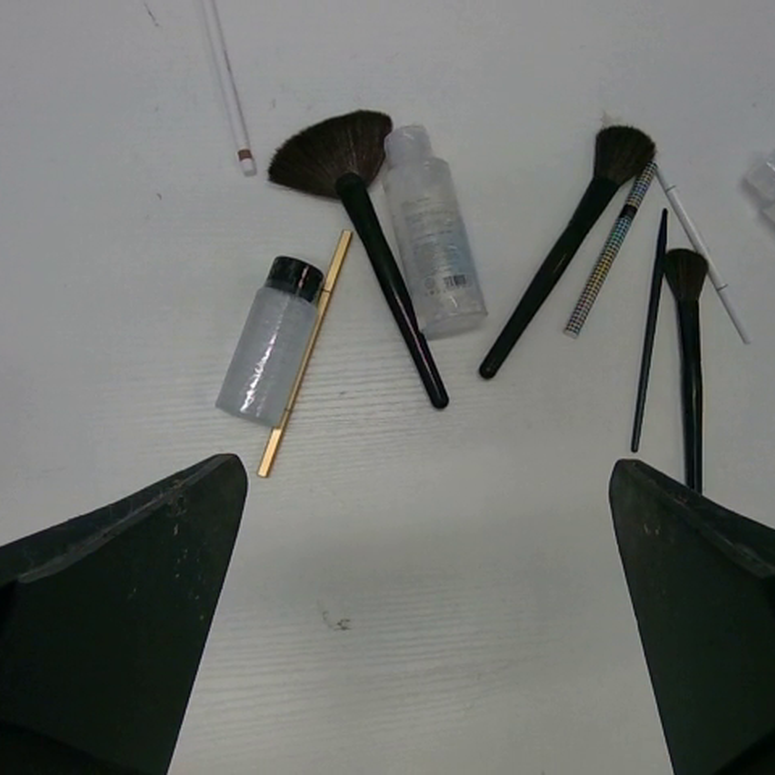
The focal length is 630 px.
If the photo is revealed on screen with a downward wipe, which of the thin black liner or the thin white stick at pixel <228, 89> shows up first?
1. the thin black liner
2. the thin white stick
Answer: 2
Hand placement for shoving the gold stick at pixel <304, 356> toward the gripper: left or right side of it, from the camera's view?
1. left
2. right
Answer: 1
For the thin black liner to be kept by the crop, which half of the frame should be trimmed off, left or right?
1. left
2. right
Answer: 1
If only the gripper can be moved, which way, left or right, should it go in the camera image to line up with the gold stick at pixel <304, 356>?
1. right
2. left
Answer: 2
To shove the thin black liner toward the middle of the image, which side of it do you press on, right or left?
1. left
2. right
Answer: 2
